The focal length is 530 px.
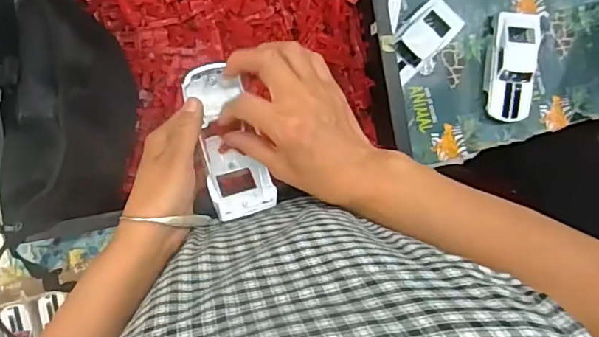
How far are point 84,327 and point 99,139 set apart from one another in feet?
0.84

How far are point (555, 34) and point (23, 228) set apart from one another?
2.231ft

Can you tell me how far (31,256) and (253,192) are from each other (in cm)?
35.6

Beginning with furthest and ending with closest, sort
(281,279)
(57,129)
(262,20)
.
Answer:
(262,20)
(57,129)
(281,279)

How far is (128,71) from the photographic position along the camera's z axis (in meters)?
0.60

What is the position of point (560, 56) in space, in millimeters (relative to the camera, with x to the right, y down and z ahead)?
(321, -142, 706)

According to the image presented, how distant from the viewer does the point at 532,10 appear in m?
0.70

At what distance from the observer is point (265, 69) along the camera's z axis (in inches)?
15.09

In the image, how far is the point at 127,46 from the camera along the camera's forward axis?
0.61 meters

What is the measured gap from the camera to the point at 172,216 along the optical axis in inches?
14.99

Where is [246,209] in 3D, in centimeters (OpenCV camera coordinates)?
(-4.7, 3.5, 45.2)

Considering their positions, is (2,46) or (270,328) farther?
(2,46)

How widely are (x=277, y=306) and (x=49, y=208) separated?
1.204 ft

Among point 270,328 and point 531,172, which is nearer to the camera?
point 270,328

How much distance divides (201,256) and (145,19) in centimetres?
36.5

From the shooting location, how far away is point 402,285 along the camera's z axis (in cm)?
27.0

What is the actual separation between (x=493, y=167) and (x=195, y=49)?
0.46 metres

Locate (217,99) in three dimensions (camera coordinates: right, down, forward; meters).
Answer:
(-0.072, -0.060, 0.447)

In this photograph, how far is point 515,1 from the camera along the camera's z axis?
2.292ft

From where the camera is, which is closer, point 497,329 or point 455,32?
point 497,329

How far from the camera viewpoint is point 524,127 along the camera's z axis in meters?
0.70

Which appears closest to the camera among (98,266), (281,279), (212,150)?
(281,279)

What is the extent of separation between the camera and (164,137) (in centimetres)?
40.8
